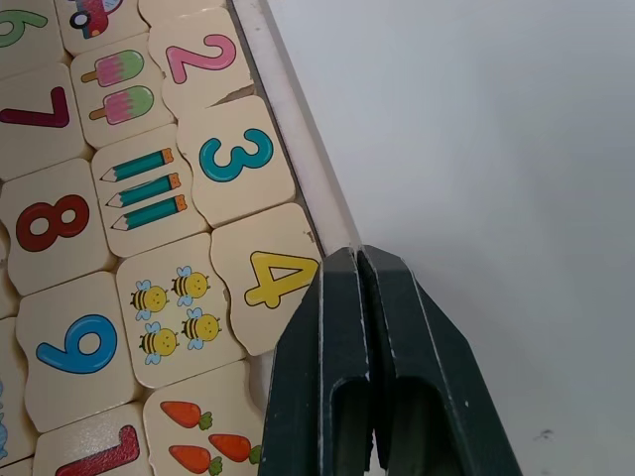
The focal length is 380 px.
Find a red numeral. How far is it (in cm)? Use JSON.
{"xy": [34, 243], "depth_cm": 10.8}
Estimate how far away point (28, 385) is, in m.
0.10
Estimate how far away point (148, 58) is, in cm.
12.1
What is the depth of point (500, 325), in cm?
9.8
